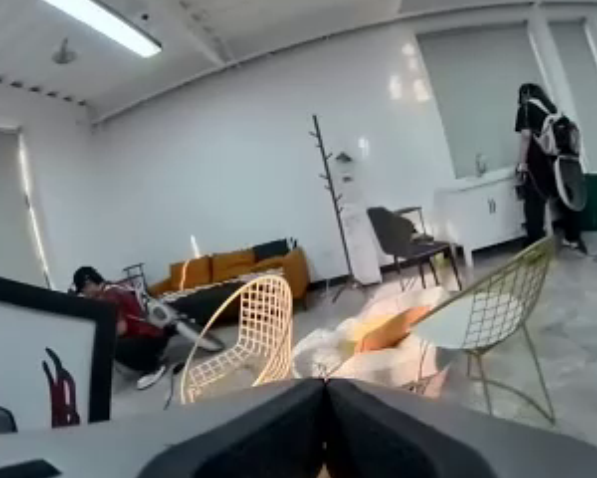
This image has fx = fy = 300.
Query: Compute the depth of the spot at (104, 96) in camera coordinates. Round it.
Result: Looks like 11 ft.
Query: What's the range from the camera to the spot at (132, 108)? Round it.
Result: It's 11 ft away.
Query: Quick one: depth of the spot at (331, 218)? Round it.
Result: The camera is 11 ft from the spot at (331, 218).
Query: What is the distance between the camera and the spot at (375, 184)? Round it.
Result: Looks like 10 ft.
Query: Tell me the distance between the camera and the spot at (223, 138). Round it.
Result: Estimated at 11 ft.
Query: How far away from the viewer does the spot at (444, 146) sit? Round it.
Result: 9 ft.
Query: Find the distance between the spot at (319, 345) and the camera. Round it.
Result: Roughly 5 ft.
